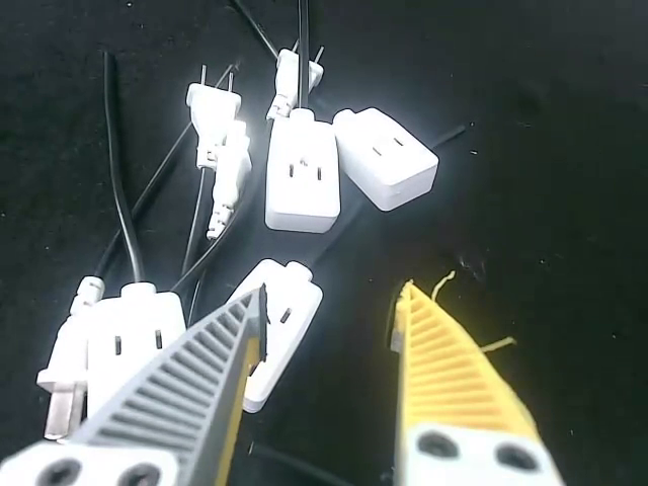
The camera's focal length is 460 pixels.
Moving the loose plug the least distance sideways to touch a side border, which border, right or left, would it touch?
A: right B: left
B
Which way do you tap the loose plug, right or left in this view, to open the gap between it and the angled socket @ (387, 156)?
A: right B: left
B
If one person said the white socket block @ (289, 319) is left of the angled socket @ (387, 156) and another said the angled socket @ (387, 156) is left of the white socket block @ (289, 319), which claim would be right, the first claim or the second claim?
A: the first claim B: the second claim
A
